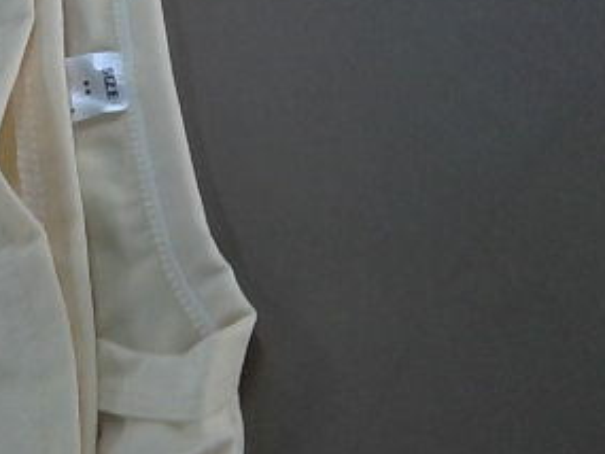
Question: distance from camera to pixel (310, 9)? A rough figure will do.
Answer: around 0.28 m

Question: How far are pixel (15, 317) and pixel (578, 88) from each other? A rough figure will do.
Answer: around 0.16 m

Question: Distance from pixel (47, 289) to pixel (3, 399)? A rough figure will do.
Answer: around 0.03 m

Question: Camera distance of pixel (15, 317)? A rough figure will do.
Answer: around 0.27 m

